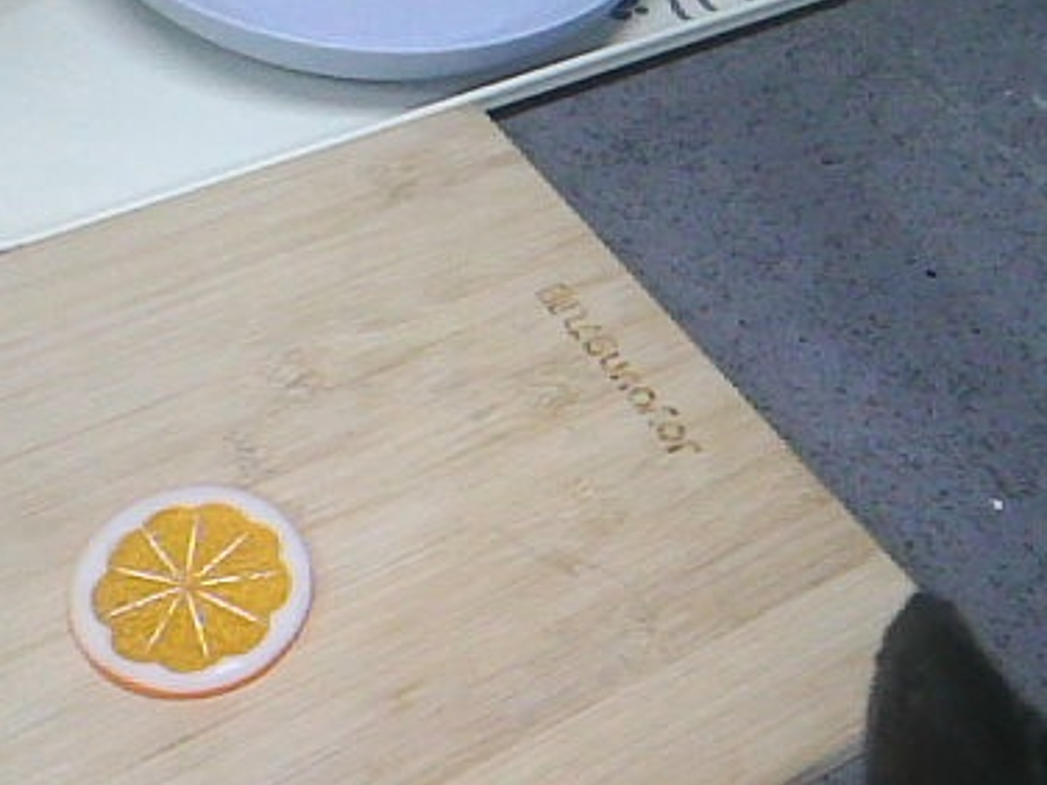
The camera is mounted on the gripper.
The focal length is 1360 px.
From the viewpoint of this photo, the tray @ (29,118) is 0.453 metres away.
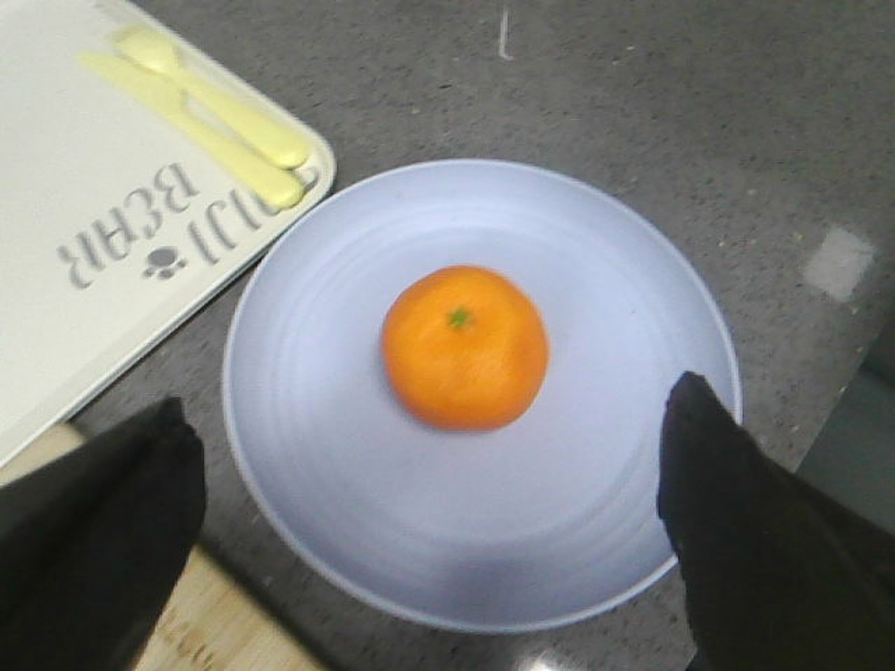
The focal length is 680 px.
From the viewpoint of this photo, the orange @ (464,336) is 0.273 metres away.
